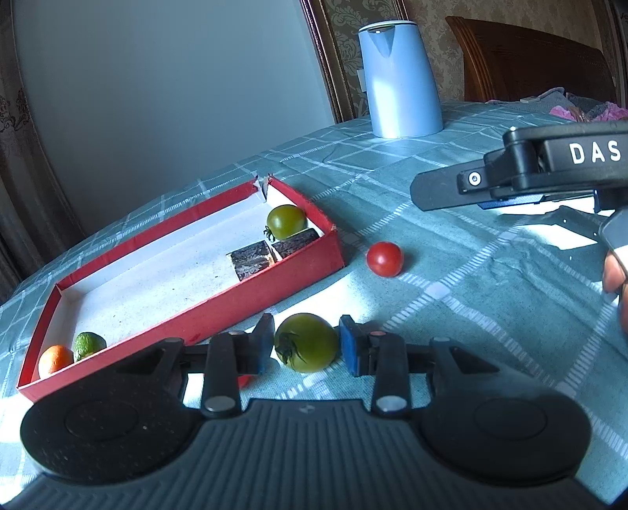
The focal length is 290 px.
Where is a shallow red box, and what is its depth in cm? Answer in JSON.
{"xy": [121, 296], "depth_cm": 27.0}
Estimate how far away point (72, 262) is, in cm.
41.5
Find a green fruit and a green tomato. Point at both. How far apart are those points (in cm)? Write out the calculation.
Green fruit: at (306, 342), depth ≈ 13.0 cm
Green tomato: at (286, 220), depth ≈ 26.4 cm
Gap in the image plane ≈ 7.1 cm
Depth gap = 26.4 - 13.0 = 13.4 cm
Straight-line distance = sqrt(gap in the image plane^2 + depth gap^2) = sqrt(7.1^2 + 13.4^2) = 15.2 cm
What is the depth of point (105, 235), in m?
0.486
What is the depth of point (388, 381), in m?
0.069
